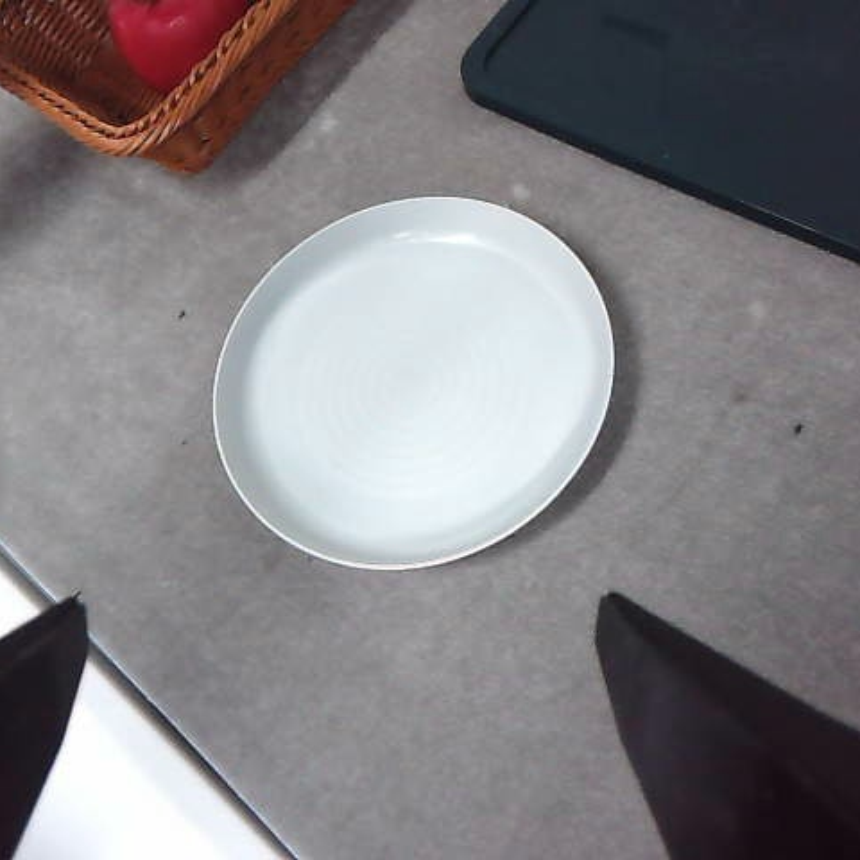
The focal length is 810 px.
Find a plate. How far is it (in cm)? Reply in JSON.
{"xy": [239, 323], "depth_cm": 40.5}
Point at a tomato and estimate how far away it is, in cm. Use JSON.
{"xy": [171, 33], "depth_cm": 44.5}
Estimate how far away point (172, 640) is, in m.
0.373
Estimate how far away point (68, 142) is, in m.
0.529
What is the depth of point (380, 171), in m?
0.437
